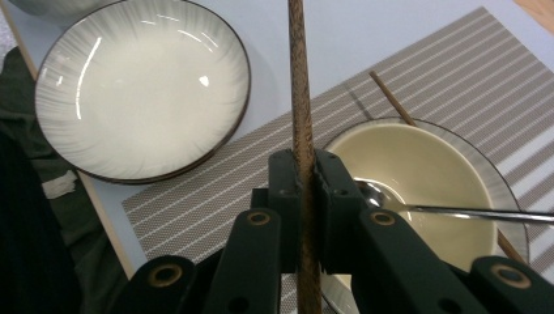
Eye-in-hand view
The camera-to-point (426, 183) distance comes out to 22.2cm.
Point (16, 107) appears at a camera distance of 35.8cm.
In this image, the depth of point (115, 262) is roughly 29.4cm.
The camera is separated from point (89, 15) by 26.0cm.
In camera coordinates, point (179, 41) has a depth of 28.3cm.
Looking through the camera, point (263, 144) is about 27.0cm away.
